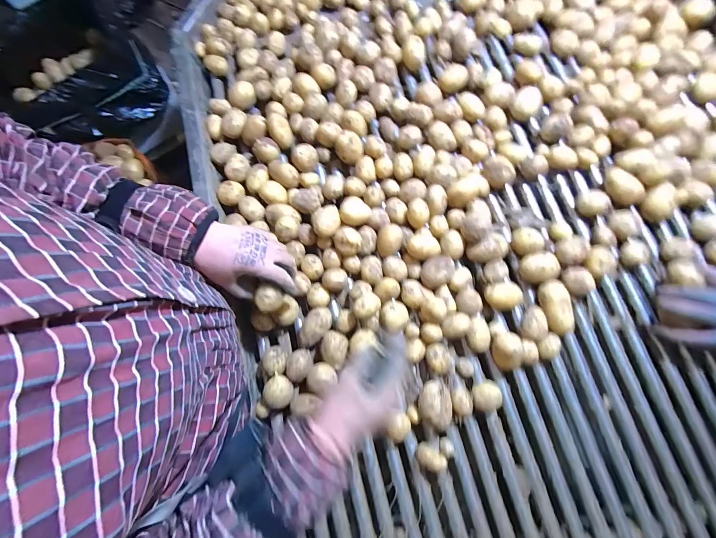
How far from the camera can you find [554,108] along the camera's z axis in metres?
0.55

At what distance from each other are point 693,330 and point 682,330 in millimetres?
11

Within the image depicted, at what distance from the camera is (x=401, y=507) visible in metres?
0.43

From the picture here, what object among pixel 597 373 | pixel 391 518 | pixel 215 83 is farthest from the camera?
pixel 215 83

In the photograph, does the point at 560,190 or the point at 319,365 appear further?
the point at 560,190

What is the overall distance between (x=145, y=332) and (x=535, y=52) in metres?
0.75

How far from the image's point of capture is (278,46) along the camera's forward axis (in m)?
0.60

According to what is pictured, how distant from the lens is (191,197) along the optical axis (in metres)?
0.37

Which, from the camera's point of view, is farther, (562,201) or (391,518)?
(562,201)

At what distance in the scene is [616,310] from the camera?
18.92 inches

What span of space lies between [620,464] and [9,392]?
63.9 cm

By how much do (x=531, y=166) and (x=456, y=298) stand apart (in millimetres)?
264

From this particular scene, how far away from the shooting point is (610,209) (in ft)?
1.65

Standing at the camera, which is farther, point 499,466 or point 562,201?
point 562,201

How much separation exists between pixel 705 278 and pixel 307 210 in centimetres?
59.2

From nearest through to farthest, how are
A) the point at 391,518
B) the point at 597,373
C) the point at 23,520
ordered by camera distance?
the point at 23,520 → the point at 391,518 → the point at 597,373

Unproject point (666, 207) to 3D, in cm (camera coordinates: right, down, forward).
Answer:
(48.5, -9.6, 48.4)

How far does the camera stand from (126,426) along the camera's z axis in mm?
179

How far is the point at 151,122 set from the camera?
91.0cm

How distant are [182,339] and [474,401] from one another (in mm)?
382

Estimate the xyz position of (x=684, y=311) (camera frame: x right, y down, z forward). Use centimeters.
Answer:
(44.6, 5.9, 42.2)

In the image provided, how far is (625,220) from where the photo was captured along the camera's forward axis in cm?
48.5

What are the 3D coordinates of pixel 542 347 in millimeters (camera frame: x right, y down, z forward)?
(269, 115, 449)
